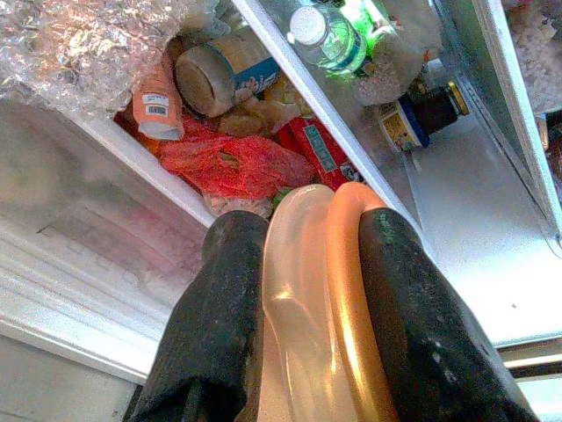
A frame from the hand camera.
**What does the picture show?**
A gripper with black fingers holds an orange-toned plastic item in front of what looks like an open fridge with bottles, a jar and bags on its shelves.

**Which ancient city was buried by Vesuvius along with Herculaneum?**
Pompeii was buried by the eruption in AD 79.

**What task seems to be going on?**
Moving a plastic item at a fridge

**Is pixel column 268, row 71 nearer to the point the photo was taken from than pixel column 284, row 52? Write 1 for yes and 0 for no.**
0

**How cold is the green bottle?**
I can't tell its temperature from a photo.

